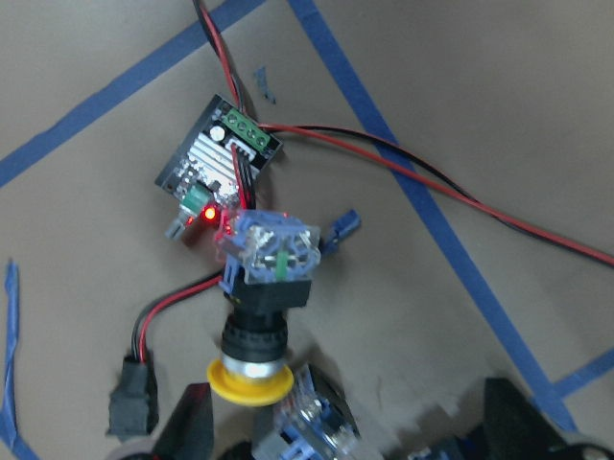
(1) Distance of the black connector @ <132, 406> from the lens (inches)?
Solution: 8.3 in
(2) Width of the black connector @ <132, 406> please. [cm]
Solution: 2.1 cm
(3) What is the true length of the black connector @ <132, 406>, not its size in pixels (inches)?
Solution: 1.4 in
